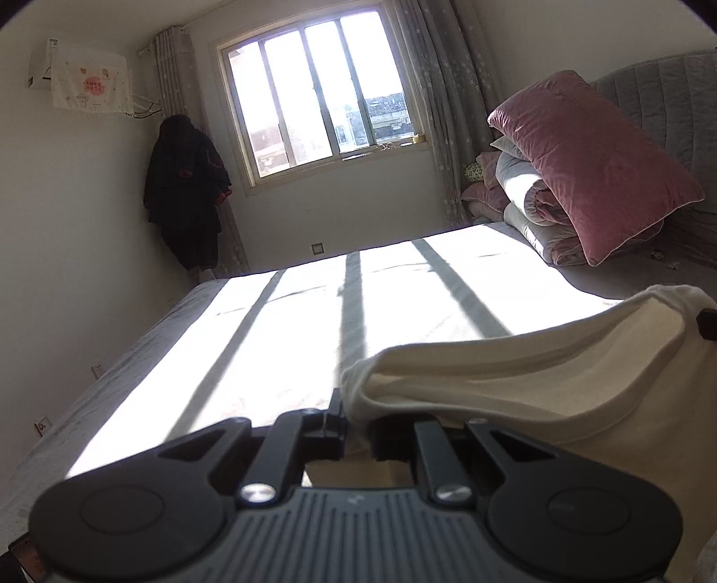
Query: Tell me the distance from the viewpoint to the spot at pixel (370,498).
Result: 0.059 m
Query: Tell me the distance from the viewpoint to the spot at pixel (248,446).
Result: 0.083 m
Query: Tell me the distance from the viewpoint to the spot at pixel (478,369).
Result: 0.139 m
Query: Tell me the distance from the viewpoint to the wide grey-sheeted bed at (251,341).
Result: 0.879 m
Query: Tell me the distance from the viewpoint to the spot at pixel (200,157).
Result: 2.003 m
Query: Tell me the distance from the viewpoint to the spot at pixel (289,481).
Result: 0.066 m
